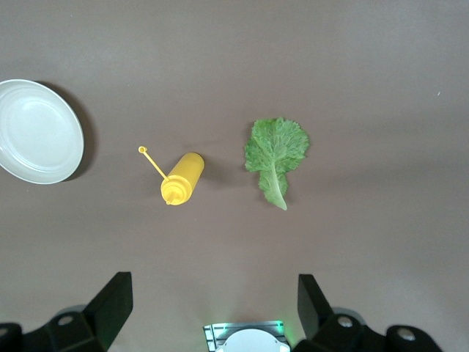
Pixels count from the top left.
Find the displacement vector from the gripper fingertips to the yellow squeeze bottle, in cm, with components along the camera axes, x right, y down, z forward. -7.4, -4.8, 25.1
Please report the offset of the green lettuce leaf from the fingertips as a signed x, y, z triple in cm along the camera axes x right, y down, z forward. 8.3, -11.2, 35.6
